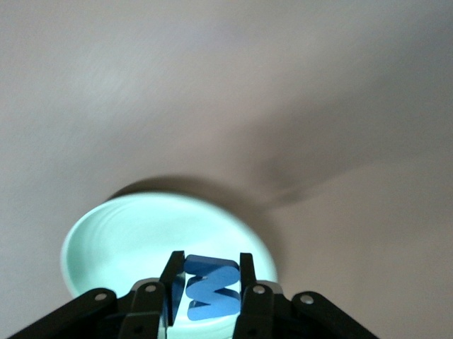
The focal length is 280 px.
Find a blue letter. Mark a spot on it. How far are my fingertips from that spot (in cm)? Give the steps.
Where the fingertips would meet: pixel (211, 276), depth ≈ 16.4 cm
Blue letter: pixel (210, 289), depth ≈ 14.6 cm
Ahead = object depth − fingertip depth = 14.6 − 16.4 = -1.8 cm
Right of the fingertips ≈ 0.1 cm
Down from the fingertips ≈ 0.1 cm
Total distance = √(ahead² + right² + down²) = √((-1.8)² + 0.1² + 0.1²) = 1.8 cm
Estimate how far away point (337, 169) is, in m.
0.227
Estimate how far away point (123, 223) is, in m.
0.254
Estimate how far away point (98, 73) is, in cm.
20.3
